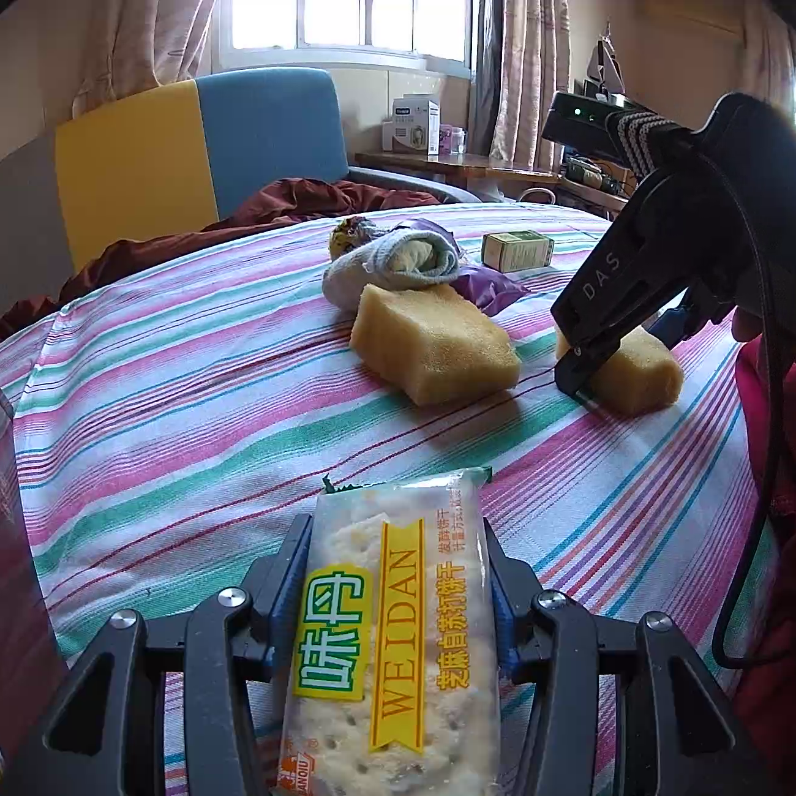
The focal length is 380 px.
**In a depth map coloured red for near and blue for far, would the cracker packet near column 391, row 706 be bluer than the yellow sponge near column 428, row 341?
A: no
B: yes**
A

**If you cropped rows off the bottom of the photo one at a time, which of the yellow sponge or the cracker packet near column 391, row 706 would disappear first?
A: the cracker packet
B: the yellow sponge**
A

